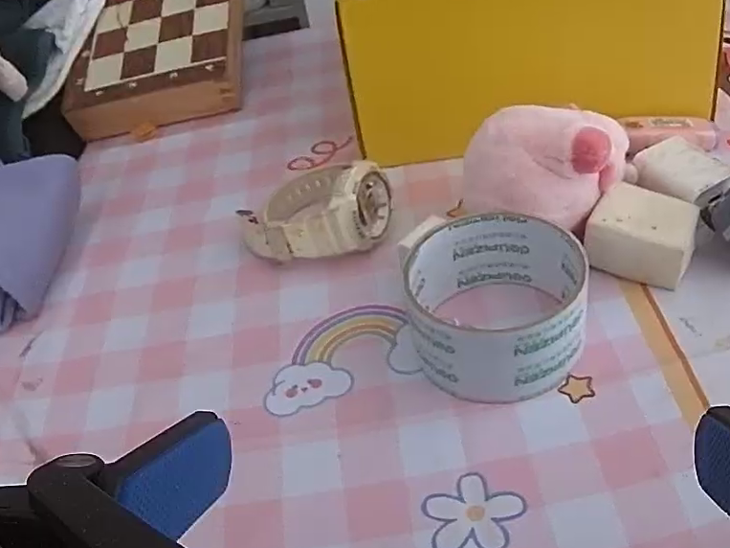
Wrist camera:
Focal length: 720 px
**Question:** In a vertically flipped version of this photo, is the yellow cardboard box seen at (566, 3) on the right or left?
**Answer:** right

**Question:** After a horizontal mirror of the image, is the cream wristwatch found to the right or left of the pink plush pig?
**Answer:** right

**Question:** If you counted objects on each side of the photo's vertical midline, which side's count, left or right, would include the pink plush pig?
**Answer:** right

